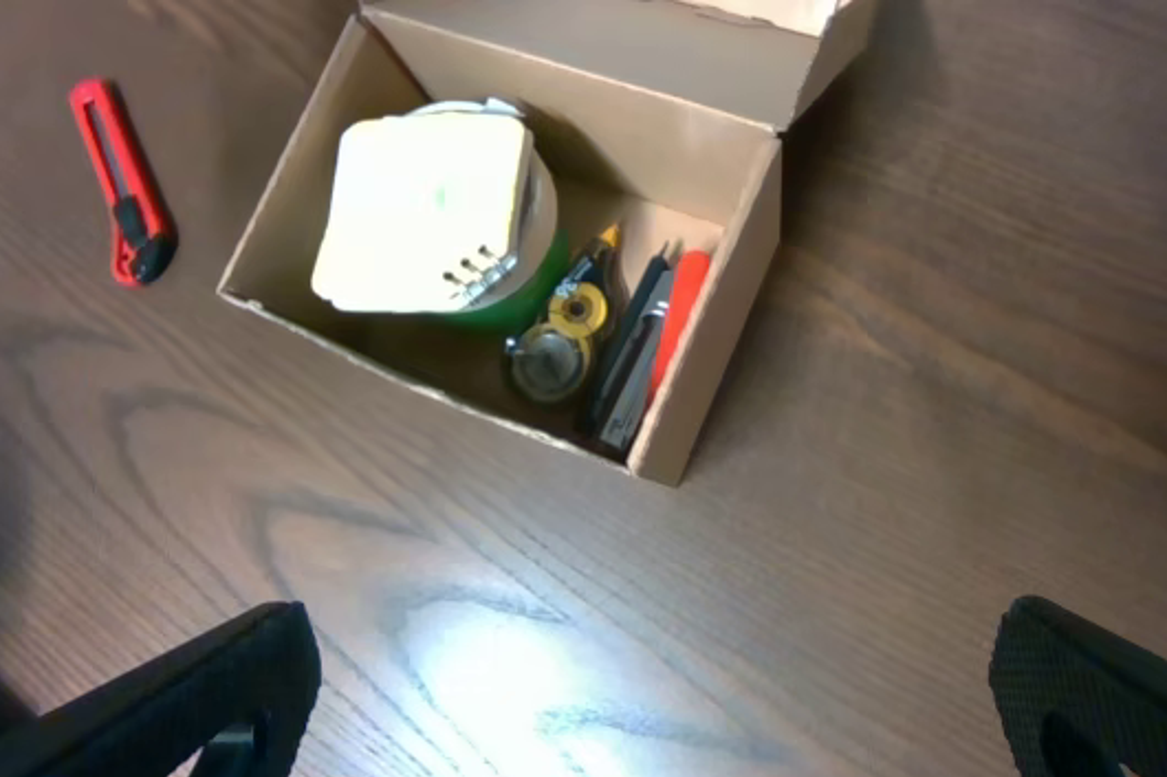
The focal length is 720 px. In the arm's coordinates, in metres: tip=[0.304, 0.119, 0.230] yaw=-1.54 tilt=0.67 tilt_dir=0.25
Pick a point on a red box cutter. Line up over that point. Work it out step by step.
Red box cutter: at (144, 238)
Going straight down, the gripper lands at: (742, 582)
Offset right in the image: about -0.336 m
Offset up in the image: about 0.187 m
Image right, in the arm's axes = (cos(yaw), sin(yaw)) = (cos(-1.54), sin(-1.54)) = (0.031, -1.000)
Image up, in the arm's axes = (-sin(yaw), cos(yaw)) = (1.000, 0.031)
Move = offset right * image right + offset up * image up = -0.336 * (0.031, -1.000) + 0.187 * (1.000, 0.031) = (0.177, 0.342) m
Target = tip + move = (0.304, 0.119) + (0.177, 0.342) = (0.481, 0.461) m
Distance to move = sqrt(0.177^2 + 0.342^2) = 0.385 m
Lined up already (within 0.02 m)? 0.385 >= 0.02, so no
